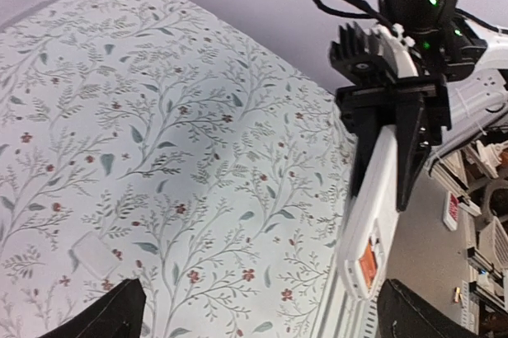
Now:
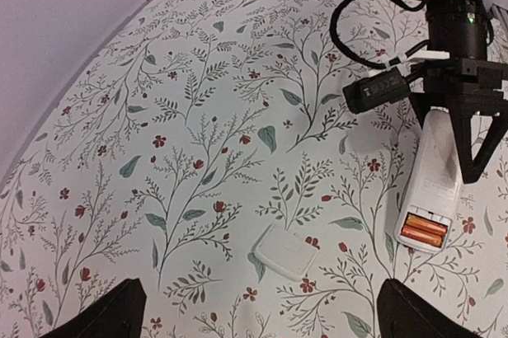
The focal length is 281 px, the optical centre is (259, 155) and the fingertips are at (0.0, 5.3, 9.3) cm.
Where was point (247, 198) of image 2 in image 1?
[78, 206]
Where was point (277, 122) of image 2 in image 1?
[118, 152]
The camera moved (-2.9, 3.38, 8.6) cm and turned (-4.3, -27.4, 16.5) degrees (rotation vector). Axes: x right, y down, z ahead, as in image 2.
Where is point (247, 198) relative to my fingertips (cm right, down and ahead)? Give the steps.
In image 1: (78, 206)
Lens distortion: too large to triangulate
Depth ≈ 26.7 cm
Right of the camera = (x - centre x) × depth / focal length = (247 - 259) × 26.7 / 281 = -1.1 cm
Down from the camera = (y - centre y) × depth / focal length = (198 - 155) × 26.7 / 281 = 4.1 cm
From the fingertips = (right, down, depth) - fingertips = (-1.1, 4.1, 26.7) - (0.0, 5.3, 9.3) = (-1.1, -1.2, 17.4) cm
Would the fingertips close on that exact spot? no
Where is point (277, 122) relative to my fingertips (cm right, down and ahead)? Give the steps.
In image 1: (118, 152)
Lens distortion: too large to triangulate
Depth ≈ 30.6 cm
Right of the camera = (x - centre x) × depth / focal length = (277 - 259) × 30.6 / 281 = 2.0 cm
Down from the camera = (y - centre y) × depth / focal length = (122 - 155) × 30.6 / 281 = -3.6 cm
From the fingertips = (right, down, depth) - fingertips = (2.0, -3.6, 30.6) - (0.0, 5.3, 9.3) = (2.0, -8.9, 21.3) cm
Would the fingertips close on that exact spot? no
